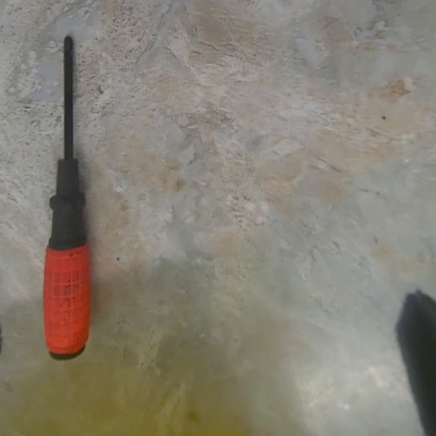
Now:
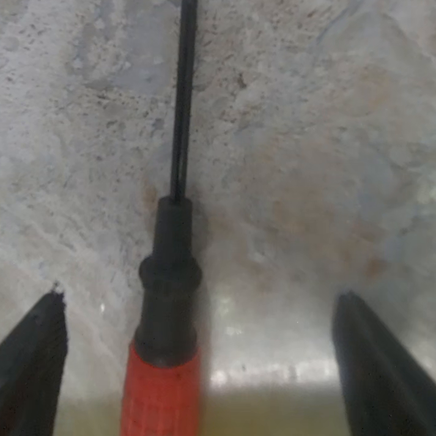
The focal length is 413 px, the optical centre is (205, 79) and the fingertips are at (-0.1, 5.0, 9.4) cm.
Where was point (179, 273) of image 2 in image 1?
[71, 199]
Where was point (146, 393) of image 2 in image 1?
[54, 266]
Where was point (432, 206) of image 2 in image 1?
[202, 145]
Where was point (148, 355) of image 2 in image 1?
[54, 246]
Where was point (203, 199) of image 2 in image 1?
[86, 159]
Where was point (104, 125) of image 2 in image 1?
[29, 123]
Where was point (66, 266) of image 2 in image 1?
[12, 213]
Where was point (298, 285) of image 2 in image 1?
[142, 202]
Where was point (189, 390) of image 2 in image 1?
[81, 266]
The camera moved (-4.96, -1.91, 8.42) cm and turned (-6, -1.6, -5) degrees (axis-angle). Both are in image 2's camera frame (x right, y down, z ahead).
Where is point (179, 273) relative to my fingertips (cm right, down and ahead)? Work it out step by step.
Match in image 1: (71, 199)
Lens distortion: small
With the camera's turn undone = (71, 199) rotated by (6, 1.6, 5) degrees = (79, 141)
Disparity in y = 141 - 273 = -132 px
Pixels from centre = 141 - 79 = 62 px
Depth = (focal length * move down - pixels from centre * move ahead) / disparity = (413 * (-1.91) - 62 * 8.42) / (-132) = (-788.83 - 522.04) / (-132) = -1310.87 / (-132) = 9.9 cm
Right of the camera: about -0.6 cm
Down from the camera: about 4.4 cm
Offset = (right, down, depth) - fingertips = (-0.6, 4.4, 9.9) - (-0.1, 5.0, 9.4) = (-0.5, -0.6, 0.5) cm
Would closing now pinch that exact spot? maybe
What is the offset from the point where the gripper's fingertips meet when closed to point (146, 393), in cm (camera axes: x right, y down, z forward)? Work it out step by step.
Match in image 1: (54, 266)
Lens distortion: small
With the camera's turn undone = (54, 266) rotated by (6, 1.6, 5) degrees = (59, 202)
Disparity in y = 202 - 393 = -191 px
Pixels from centre = 202 - 79 = 123 px
Depth = (focal length * move down - pixels from centre * move ahead) / disparity = (413 * (-1.91) - 123 * 8.42) / (-191) = (-788.83 - 1035.66) / (-191) = -1824.49 / (-191) = 9.6 cm
Right of the camera: about -1.3 cm
Down from the camera: about 6.8 cm
Offset = (right, down, depth) - fingertips = (-1.3, 6.8, 9.6) - (-0.1, 5.0, 9.4) = (-1.2, 1.8, 0.2) cm
Would closing now pinch that exact spot? maybe
